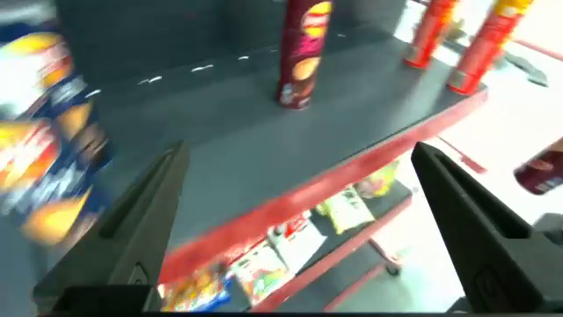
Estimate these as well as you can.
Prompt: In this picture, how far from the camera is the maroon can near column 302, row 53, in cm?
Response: It's about 45.4 cm away.

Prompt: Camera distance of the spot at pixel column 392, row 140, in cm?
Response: 49.3 cm, roughly.

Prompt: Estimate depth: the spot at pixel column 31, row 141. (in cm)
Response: 19.7 cm or so.

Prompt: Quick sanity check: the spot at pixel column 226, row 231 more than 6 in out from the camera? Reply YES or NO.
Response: YES

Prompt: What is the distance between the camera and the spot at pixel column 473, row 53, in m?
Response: Roughly 0.590 m.

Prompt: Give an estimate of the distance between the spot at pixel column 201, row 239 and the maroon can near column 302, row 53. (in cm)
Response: About 31.4 cm.

